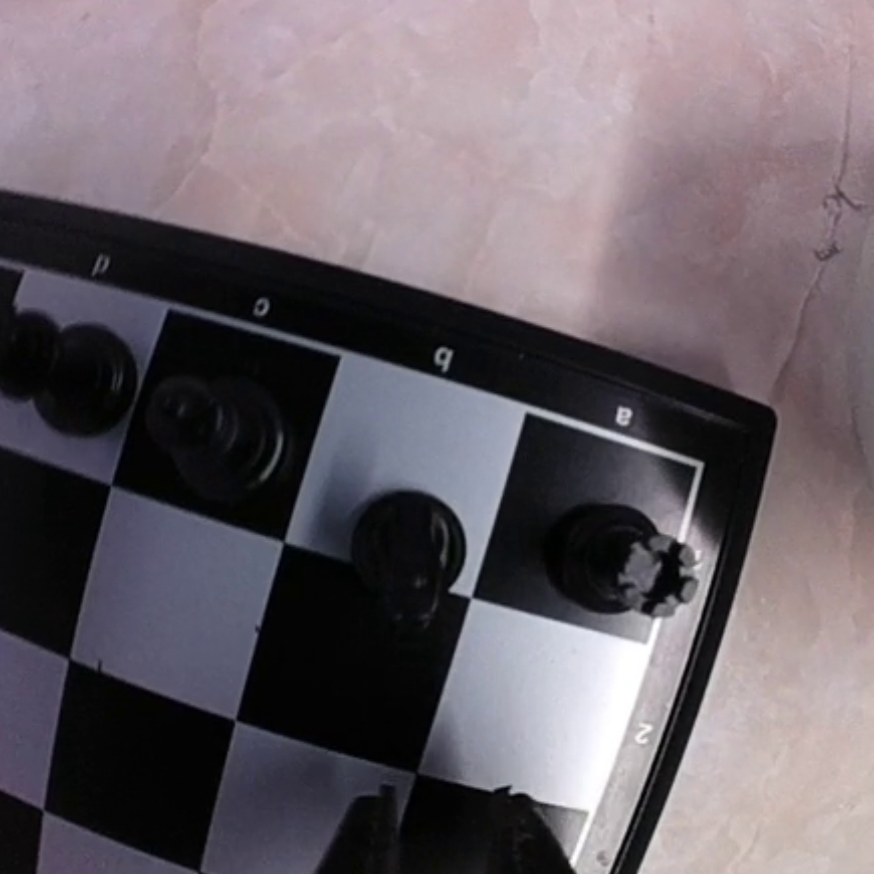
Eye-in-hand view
In the photo, the black-and-white checkered chessboard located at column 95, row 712 is found to the left of the gripper.
The forward offset of the black-and-white checkered chessboard from the gripper's fingertips along the gripper's pointing direction is 0.7in.
